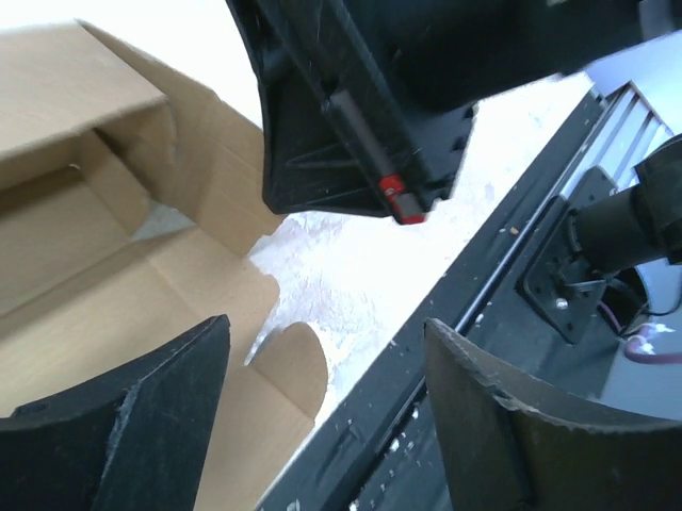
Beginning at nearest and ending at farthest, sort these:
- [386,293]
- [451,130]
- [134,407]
1. [134,407]
2. [451,130]
3. [386,293]

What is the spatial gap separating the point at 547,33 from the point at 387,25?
0.037 m

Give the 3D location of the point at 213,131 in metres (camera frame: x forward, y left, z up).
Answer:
(0.179, 0.058, 0.055)

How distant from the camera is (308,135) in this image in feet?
0.509

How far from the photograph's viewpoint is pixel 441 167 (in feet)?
0.405

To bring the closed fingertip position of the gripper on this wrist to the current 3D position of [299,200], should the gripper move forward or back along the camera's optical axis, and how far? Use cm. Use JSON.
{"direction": "forward", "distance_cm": 3.6}

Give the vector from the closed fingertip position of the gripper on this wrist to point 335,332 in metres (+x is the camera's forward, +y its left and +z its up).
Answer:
(0.109, 0.000, -0.021)

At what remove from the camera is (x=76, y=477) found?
0.064 meters

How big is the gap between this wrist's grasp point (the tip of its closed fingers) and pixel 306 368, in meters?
0.092

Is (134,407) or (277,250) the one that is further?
(277,250)

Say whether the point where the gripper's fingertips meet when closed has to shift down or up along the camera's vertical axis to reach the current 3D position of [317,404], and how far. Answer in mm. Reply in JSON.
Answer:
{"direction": "down", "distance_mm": 55}

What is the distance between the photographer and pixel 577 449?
0.171 feet

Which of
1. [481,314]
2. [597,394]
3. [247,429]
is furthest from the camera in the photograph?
[597,394]

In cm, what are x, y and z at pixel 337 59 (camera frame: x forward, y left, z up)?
(10.2, 0.3, 4.9)

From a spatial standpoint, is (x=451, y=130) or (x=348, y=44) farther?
(x=451, y=130)

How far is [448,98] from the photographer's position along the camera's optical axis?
0.371ft

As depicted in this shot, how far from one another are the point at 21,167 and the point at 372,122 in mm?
182

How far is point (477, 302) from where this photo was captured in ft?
1.045

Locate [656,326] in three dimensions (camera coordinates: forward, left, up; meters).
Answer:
(0.383, -0.288, -0.063)

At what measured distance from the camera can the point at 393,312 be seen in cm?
28.0

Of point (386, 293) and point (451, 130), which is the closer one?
point (451, 130)

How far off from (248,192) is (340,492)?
17.0 centimetres

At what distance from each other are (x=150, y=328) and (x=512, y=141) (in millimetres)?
351

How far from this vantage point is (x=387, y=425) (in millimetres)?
254

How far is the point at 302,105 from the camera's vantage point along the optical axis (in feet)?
0.478

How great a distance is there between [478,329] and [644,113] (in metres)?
0.435

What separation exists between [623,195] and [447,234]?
0.149 meters
